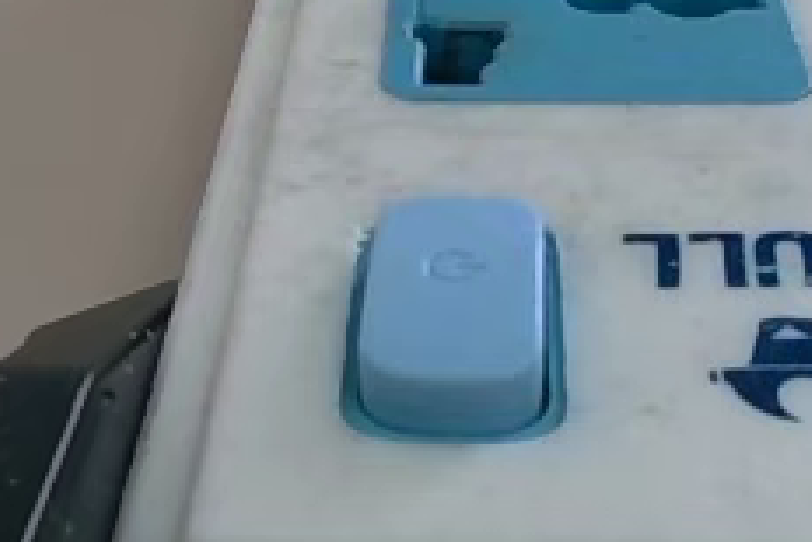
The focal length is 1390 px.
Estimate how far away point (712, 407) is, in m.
0.081
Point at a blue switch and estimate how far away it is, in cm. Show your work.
Location: (449, 312)
Edges: (348, 318), (558, 318)
Apparent size = 558 − 348 = 210 px
Physical size ≈ 1.3 cm
Distance from the camera = focal length × physical size ÷ apparent size = 1390 × 1.3 ÷ 210 = 8.6 cm
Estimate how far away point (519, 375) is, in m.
0.078
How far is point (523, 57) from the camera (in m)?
0.113
